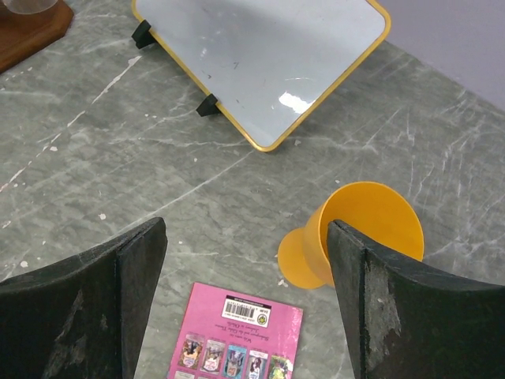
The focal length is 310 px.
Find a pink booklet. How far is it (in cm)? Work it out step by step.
Location: (235, 335)
Edge pixels: (181, 330), (294, 358)
Size in the image = sqrt((294 - 181)^2 + (358 - 330)^2) = 116 px
Real size: about 12.7 cm
Distance from the camera = focal length * real size / size in the image = 310 * 12.7 / 116 = 33.9 cm
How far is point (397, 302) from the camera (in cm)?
7.9
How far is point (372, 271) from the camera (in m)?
0.09
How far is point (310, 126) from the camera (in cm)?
44.1
